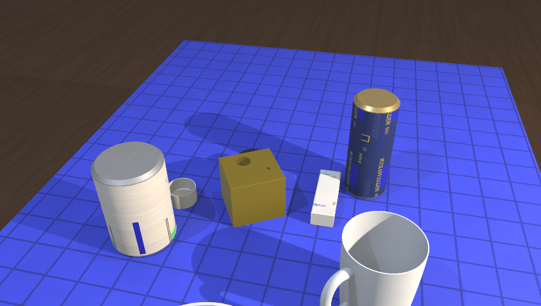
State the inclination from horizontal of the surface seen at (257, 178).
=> about 0°
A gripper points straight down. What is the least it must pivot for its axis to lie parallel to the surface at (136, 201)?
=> about 0°
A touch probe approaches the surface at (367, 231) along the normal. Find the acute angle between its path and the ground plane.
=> about 2°
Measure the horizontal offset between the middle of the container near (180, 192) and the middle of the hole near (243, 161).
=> about 8 cm
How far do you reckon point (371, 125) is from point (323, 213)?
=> about 12 cm
